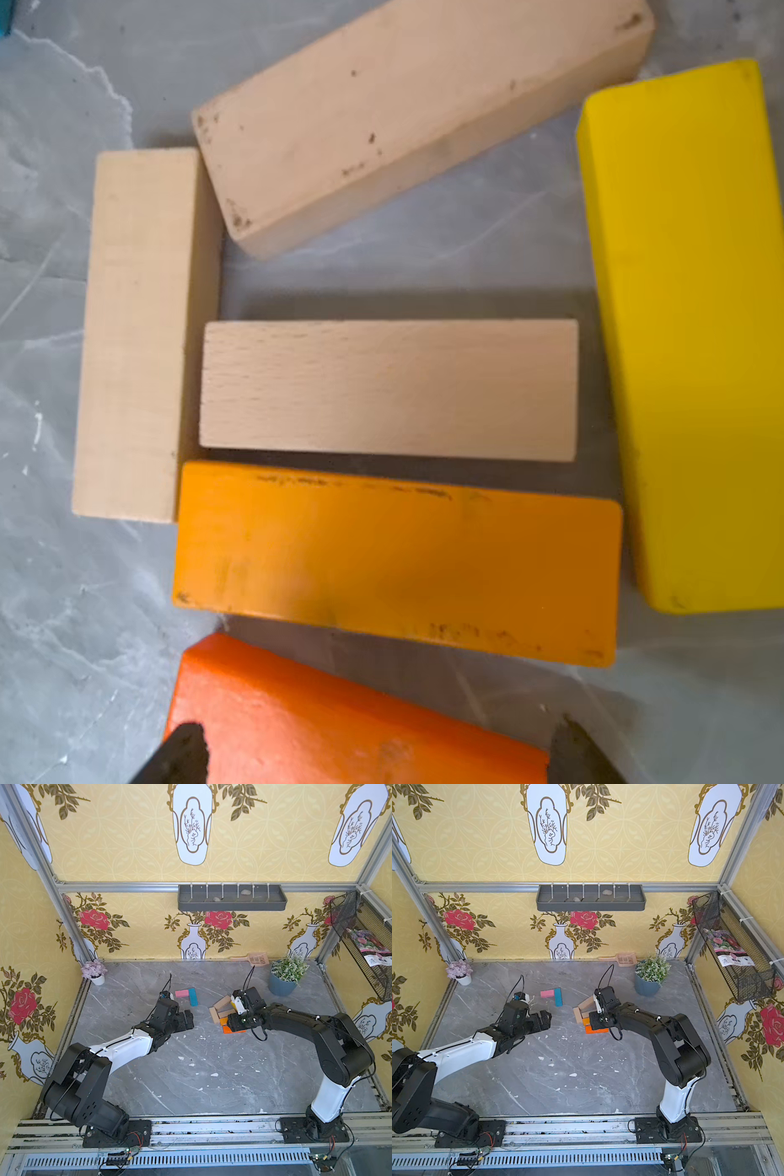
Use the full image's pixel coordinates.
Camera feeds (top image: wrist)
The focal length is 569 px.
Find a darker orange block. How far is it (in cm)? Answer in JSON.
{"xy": [371, 781], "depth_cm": 10.8}
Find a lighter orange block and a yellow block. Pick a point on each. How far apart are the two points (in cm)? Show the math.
Lighter orange block: pixel (399, 564), depth ~ 11.4 cm
Yellow block: pixel (703, 334), depth ~ 10.3 cm
Gap in the image plane ~ 6.8 cm
Depth gap = 11.4 - 10.3 = 1.1 cm
Total distance = sqrt(gap in the image plane**2 + depth gap**2) = sqrt(6.8**2 + 1.1**2) = 6.9 cm
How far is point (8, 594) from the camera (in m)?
0.143
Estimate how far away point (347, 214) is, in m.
0.131
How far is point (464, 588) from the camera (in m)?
0.111
